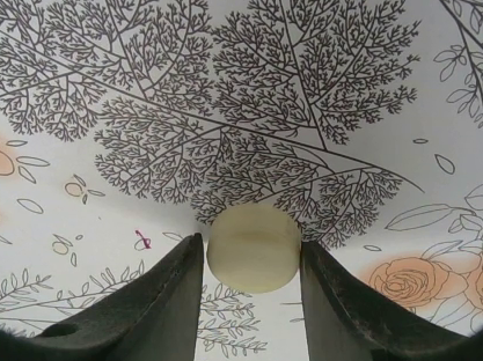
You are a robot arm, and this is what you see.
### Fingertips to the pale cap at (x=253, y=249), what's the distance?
14 mm

